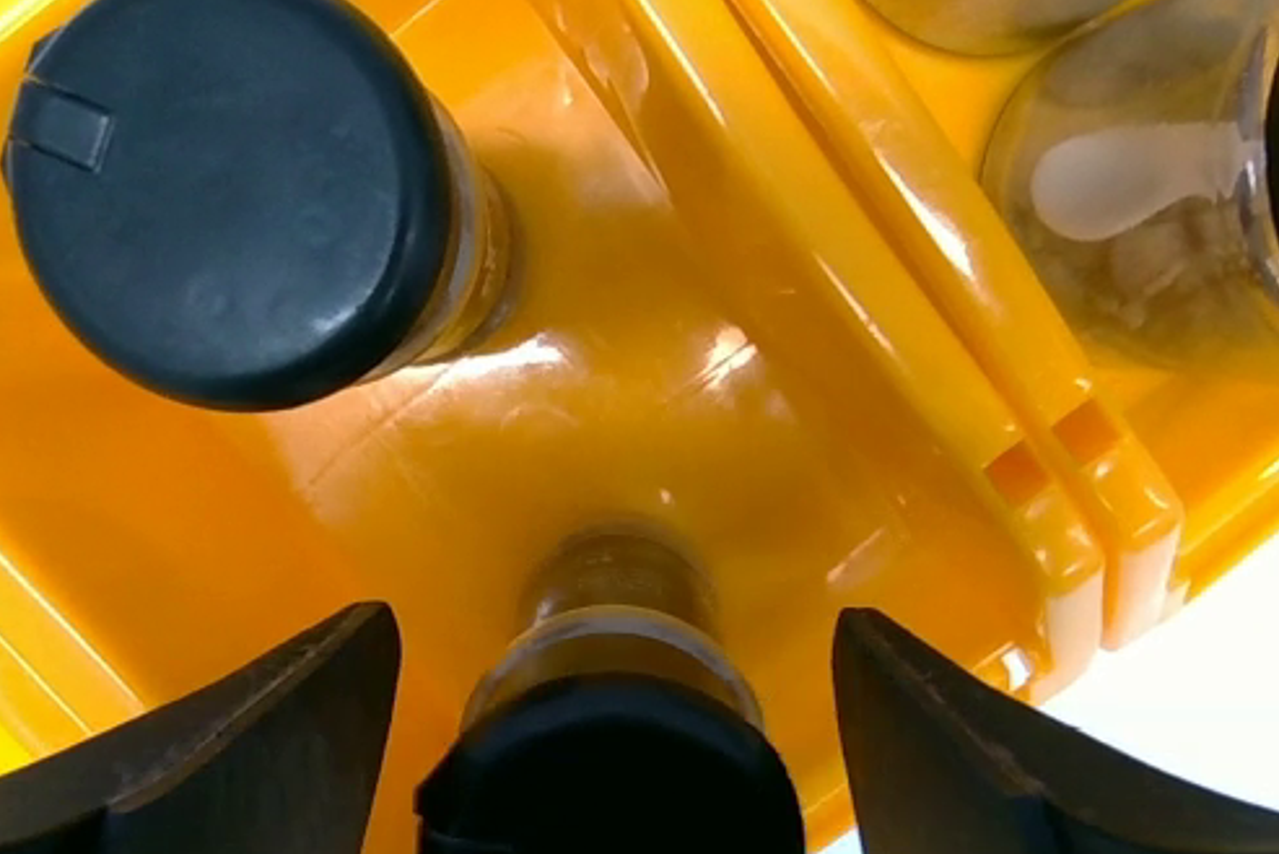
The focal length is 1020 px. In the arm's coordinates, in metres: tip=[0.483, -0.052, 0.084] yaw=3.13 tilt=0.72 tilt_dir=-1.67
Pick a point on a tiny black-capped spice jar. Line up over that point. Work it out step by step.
Tiny black-capped spice jar: at (613, 852)
Where the gripper would land: (613, 624)
Gap right in the image ≈ -0.001 m
Gap up in the image ≈ -0.010 m
Image right, in the arm's axes = (cos(yaw), sin(yaw)) = (cos(3.13), sin(3.13)) = (-1.000, 0.012)
Image up, in the arm's axes = (-sin(yaw), cos(yaw)) = (-0.012, -1.000)
Move = gap right × image right + gap up × image up = -0.001 × (-1.000, 0.012) + (-0.010) × (-0.012, -1.000) = (0.001, 0.010) m
Goal = tip + move = (0.483, -0.052) + (0.001, 0.010) = (0.484, -0.042) m
Distance to move = √(0.001² + 0.010²) = 0.010 m
Lined up to begin with (within 0.02 m)? 0.010 < 0.02, so yes
